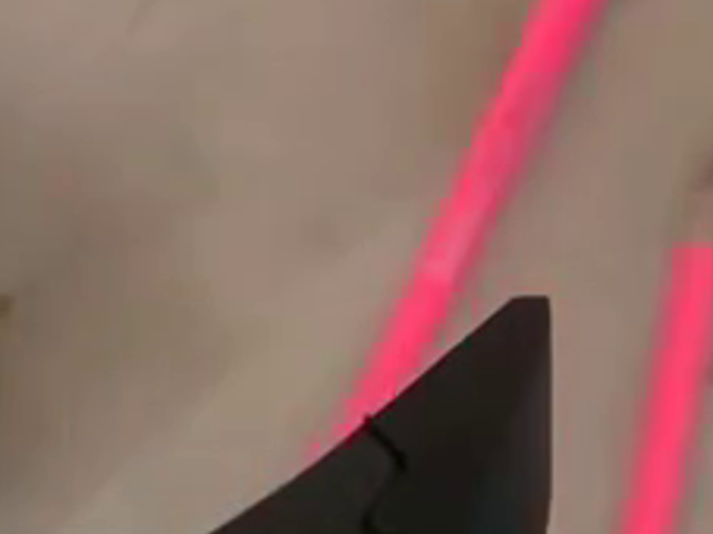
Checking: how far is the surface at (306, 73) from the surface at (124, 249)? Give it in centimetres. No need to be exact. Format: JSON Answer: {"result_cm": 4}
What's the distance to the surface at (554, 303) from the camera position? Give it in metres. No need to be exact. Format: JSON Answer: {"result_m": 0.17}
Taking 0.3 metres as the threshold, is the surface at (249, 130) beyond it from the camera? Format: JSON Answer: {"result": false}
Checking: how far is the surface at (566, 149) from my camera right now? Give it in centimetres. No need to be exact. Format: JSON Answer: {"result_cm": 16}
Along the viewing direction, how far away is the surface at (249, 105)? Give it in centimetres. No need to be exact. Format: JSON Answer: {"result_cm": 16}
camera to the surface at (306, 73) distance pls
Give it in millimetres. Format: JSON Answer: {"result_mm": 161}
